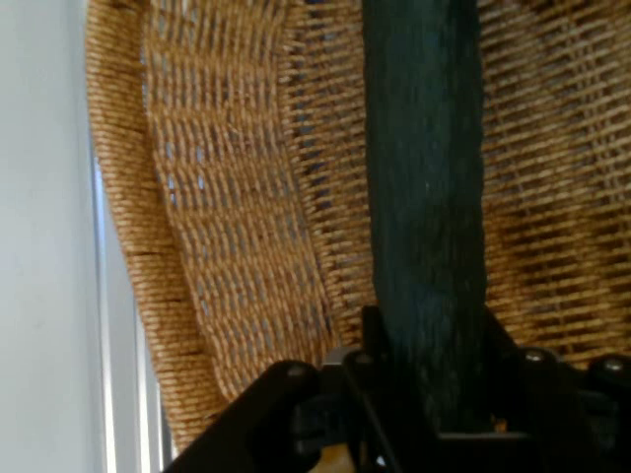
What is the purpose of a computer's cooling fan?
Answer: A cooling fan moves air through a computer to carry heat away from its components.
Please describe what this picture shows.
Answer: A dark green, elongated object resembling a cucumber extends from a black gripper at the bottom of the view, in front of a brown woven basket.
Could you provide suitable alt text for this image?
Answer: Close-up of a long, dark green item at a black gripper, with brown wickerwork behind it.
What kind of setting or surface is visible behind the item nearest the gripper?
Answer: The background is a woven, wicker-like basket beside a pale, smooth surface.
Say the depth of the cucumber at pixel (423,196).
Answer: Approximately 14.2 centimetres.
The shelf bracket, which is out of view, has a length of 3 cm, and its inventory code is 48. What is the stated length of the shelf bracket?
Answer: The stated length of the shelf bracket is 3 cm.
